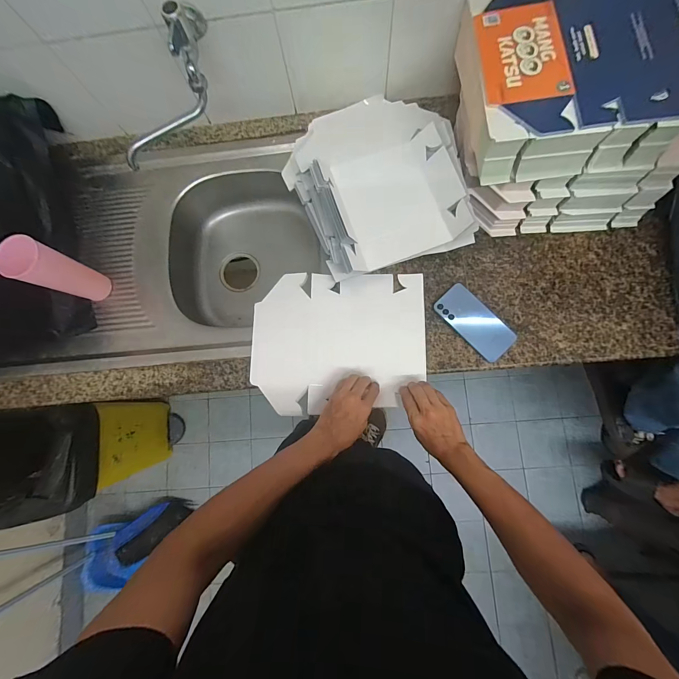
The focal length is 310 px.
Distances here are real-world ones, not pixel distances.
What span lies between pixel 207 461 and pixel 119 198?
111.1 cm

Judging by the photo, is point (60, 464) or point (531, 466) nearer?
point (60, 464)

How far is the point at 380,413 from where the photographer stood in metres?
1.35

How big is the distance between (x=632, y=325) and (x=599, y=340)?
70mm

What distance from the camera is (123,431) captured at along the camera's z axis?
3.624 ft

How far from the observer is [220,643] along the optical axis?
0.37 metres

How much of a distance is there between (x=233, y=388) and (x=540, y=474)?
1.35 m

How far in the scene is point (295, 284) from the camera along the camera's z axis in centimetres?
63.8

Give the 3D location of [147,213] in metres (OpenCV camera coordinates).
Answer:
(-0.429, -0.281, 0.699)

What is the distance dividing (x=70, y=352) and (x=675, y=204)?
50.03 inches

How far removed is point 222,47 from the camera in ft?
1.98

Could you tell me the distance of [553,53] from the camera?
0.47 m

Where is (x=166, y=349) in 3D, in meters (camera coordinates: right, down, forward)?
(-0.367, 0.021, 0.662)

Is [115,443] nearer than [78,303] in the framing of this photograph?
No

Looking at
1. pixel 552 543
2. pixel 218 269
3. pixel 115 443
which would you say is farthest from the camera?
pixel 115 443

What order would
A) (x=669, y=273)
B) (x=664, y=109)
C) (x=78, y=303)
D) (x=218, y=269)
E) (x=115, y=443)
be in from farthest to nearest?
(x=115, y=443) > (x=218, y=269) > (x=78, y=303) > (x=669, y=273) > (x=664, y=109)

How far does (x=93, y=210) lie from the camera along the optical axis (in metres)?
0.71

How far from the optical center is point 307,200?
63.4 centimetres

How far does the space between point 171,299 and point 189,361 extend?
0.15 metres

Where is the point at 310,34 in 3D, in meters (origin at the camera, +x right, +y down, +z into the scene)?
(-0.054, -0.566, 0.581)

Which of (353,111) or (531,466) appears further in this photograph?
(531,466)

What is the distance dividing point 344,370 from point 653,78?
0.65 m

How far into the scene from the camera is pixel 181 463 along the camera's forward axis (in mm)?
1400
